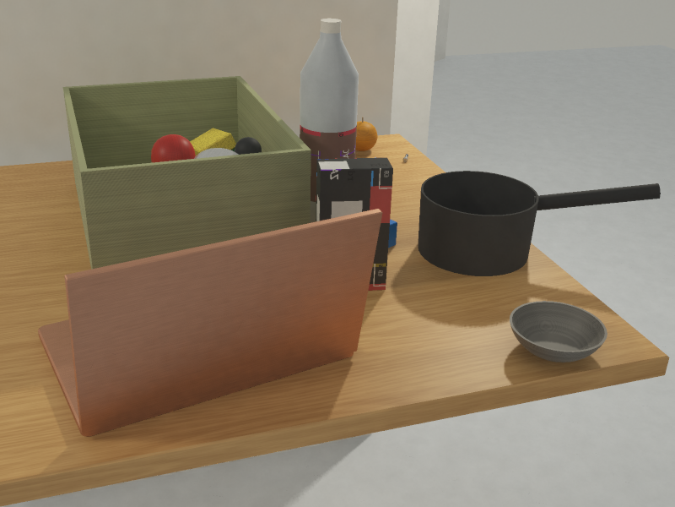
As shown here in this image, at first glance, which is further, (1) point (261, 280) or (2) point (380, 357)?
(2) point (380, 357)

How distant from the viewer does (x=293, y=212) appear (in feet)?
3.656

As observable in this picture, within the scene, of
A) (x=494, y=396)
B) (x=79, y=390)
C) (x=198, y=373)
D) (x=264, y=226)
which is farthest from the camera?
(x=264, y=226)

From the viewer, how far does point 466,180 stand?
48.91 inches

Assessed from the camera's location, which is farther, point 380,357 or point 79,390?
point 380,357

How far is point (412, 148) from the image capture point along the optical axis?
1.609 meters

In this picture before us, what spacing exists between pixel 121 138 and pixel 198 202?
0.397m

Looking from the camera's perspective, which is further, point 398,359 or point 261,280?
point 398,359

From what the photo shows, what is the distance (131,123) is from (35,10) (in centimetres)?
28.8

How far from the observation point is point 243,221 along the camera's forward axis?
1.094 m

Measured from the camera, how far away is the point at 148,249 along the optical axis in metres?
1.064

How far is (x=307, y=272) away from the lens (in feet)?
2.698

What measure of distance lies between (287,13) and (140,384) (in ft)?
3.258

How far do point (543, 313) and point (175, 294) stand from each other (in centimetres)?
48.6

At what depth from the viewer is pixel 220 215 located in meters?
1.078

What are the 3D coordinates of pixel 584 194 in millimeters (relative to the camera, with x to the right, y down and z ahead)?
(353, -84, 1141)

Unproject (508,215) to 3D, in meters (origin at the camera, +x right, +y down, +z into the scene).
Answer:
(0.234, -0.051, 1.093)

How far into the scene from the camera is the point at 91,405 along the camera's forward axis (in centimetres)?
78.0

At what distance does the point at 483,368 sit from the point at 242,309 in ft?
0.999

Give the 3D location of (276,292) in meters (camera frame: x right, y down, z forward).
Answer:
(-0.063, 0.040, 0.817)

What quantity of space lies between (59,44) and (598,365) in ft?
3.621

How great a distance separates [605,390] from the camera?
2358 millimetres

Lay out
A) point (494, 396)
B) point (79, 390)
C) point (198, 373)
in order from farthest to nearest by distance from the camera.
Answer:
point (494, 396) > point (198, 373) > point (79, 390)
